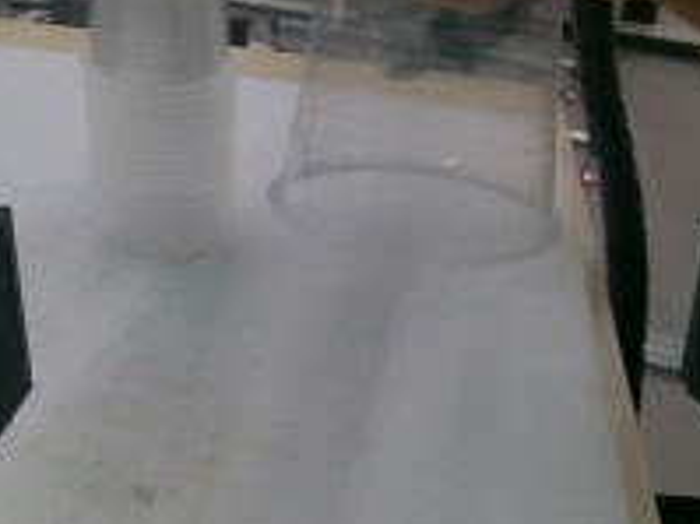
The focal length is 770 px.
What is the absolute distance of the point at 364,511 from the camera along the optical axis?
0.265 meters

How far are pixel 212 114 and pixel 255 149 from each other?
141 millimetres

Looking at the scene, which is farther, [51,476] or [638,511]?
[638,511]

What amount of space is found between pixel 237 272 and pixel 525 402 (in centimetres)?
14.7

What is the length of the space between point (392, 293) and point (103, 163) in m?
0.152

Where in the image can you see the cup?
(437,26)

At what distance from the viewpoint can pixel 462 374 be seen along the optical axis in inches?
13.08

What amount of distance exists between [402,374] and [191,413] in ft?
0.297

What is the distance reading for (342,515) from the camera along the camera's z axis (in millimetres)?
263

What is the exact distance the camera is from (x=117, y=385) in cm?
30.0

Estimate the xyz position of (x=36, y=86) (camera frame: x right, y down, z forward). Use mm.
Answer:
(-229, -129, 537)

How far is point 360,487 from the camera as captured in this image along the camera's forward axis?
27.5 centimetres

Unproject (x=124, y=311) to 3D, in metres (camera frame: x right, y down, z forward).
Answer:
(-0.102, 0.022, 0.338)

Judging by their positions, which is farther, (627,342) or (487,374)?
(627,342)

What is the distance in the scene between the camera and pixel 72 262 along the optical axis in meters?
0.364

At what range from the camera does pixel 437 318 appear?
14.31 inches

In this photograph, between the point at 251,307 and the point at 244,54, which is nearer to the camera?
the point at 251,307

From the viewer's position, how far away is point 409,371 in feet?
1.080
